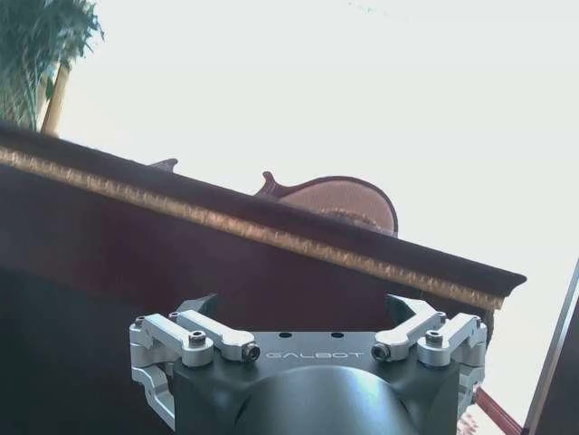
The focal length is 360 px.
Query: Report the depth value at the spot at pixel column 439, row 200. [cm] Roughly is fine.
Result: Estimated at 193 centimetres.
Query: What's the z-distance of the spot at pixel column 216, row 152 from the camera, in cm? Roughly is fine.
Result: Depth: 201 centimetres.
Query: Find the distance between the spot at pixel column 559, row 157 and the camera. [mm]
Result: 1827 millimetres from the camera.
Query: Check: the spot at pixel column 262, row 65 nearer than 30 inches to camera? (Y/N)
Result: N
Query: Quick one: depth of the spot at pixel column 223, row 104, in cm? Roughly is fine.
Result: Roughly 200 centimetres from the viewpoint.
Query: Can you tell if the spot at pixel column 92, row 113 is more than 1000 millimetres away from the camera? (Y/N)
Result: Y
